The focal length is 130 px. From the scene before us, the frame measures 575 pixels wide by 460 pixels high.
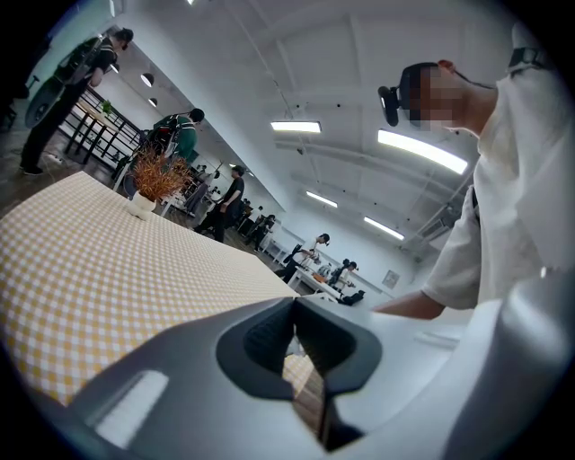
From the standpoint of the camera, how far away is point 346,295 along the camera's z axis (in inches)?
165.10

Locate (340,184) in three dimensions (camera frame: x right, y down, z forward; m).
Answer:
(1.552, -1.391, 3.949)

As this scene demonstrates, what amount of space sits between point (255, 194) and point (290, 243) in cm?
263.2

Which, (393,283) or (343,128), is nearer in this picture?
(343,128)

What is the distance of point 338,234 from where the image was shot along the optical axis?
4.796 metres

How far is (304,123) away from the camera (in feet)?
6.550

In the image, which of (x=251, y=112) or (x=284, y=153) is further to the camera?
(x=284, y=153)

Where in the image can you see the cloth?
[100, 261]

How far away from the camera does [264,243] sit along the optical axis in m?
5.249

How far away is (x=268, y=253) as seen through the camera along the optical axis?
206.61 inches

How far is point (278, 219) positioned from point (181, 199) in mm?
3640

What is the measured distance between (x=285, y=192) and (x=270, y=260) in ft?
9.127

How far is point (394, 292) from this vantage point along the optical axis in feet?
11.893

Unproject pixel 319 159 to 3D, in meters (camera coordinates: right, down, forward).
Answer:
(0.816, -2.010, 3.590)

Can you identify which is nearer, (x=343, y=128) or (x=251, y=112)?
(x=343, y=128)

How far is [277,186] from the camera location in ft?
16.753

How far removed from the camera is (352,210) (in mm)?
4542

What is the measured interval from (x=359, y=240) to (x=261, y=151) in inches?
175.70
